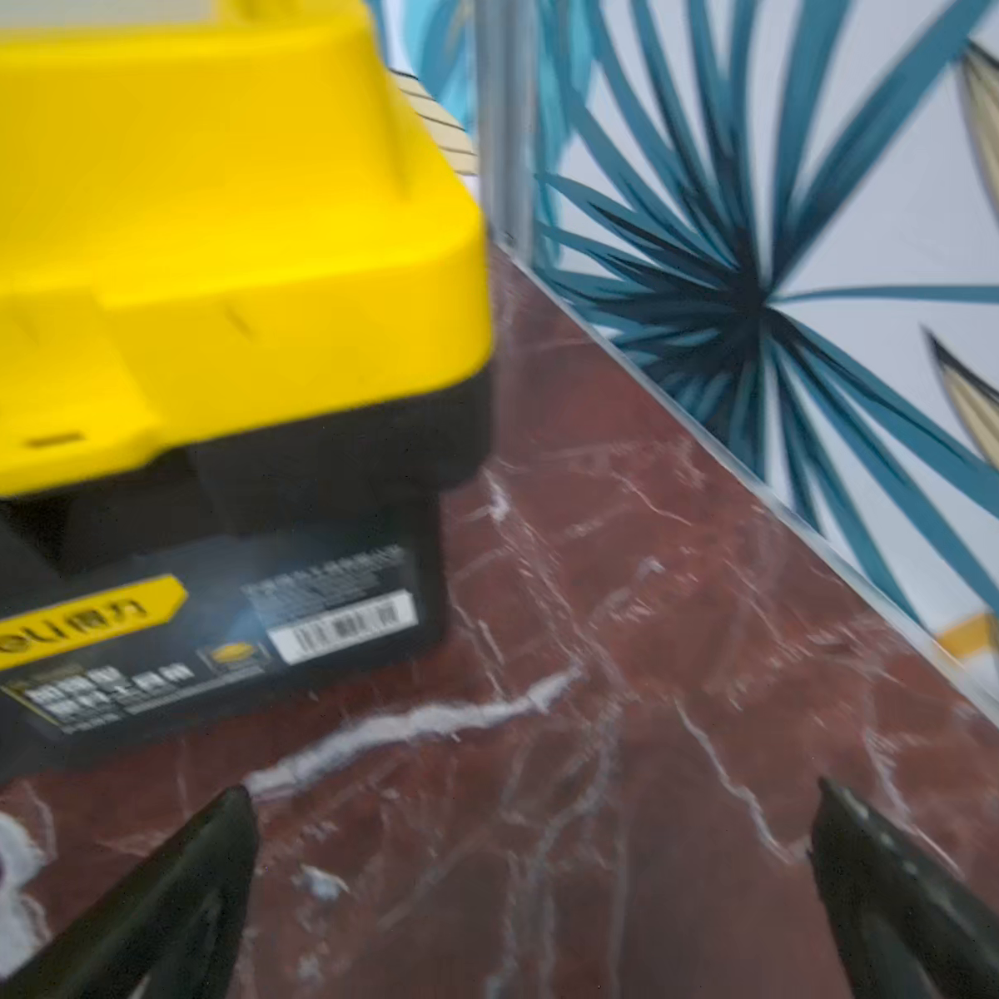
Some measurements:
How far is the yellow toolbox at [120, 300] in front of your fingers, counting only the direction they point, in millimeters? About 22 millimeters
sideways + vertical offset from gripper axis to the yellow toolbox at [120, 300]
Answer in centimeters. Left 6.1 centimeters and up 7.4 centimeters
